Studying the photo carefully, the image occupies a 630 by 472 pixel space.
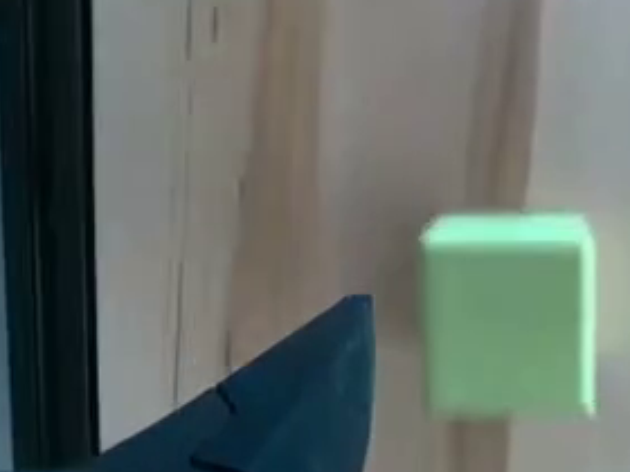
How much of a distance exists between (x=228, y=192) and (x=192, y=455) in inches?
3.88

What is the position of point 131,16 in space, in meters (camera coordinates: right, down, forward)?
(-0.037, -0.046, 0.159)

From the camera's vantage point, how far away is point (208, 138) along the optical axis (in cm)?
15.9

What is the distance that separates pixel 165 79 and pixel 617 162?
0.309 ft

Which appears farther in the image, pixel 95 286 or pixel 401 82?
pixel 95 286

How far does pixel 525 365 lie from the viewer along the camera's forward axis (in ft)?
0.40

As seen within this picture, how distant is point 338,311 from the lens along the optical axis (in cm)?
10.0

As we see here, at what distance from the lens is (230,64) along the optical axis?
154 millimetres

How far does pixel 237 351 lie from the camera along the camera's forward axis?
0.17m

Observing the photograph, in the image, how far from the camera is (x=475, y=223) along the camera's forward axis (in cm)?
13.8

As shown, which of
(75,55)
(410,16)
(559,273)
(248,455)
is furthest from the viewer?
(75,55)

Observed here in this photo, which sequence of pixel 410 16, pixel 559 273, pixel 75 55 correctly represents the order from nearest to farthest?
pixel 559 273
pixel 410 16
pixel 75 55

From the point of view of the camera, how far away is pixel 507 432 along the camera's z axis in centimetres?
15.1

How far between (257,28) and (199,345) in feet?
0.23

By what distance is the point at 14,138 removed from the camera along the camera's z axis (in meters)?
0.17

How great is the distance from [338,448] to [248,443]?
0.02m

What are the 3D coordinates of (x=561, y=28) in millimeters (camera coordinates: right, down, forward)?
(47, -40, 134)

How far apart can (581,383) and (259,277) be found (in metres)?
0.07

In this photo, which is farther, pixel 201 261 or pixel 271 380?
pixel 201 261

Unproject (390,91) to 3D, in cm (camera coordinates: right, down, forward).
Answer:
(1.5, -2.9, 14.6)

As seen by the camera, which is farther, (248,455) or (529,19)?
(529,19)

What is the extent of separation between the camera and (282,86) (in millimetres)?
152
